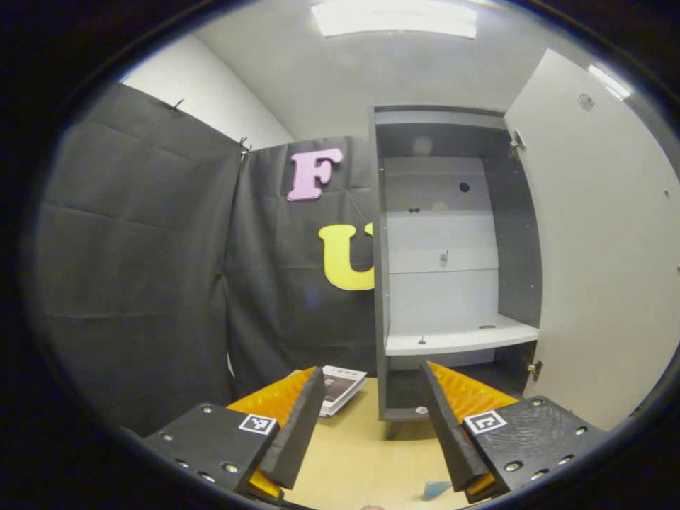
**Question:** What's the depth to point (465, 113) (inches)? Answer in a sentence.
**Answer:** The distance between the lens and point (465, 113) is 16.6 inches.

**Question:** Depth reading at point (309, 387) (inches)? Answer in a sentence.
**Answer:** The picture puts point (309, 387) at a depth of 4.5 inches.

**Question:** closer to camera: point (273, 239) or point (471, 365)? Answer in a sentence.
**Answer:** Checking point (273, 239) against point (471, 365), the one with less depth is point (471, 365).

